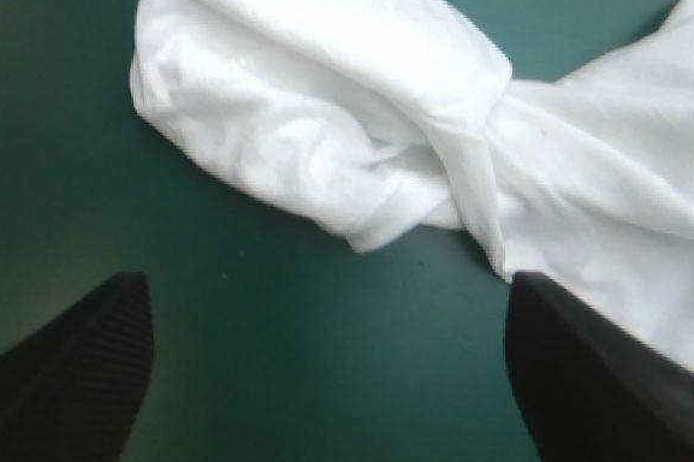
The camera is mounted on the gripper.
Question: Along the direction of approach, how far does the rolled white lobe near x=309, y=126 lie ahead of the tips?
Answer: Approx. 0.17 meters.

Question: How far is the rolled white lobe near x=309, y=126 laterally from where the fingertips are?
Answer: About 0.01 meters left, I think.

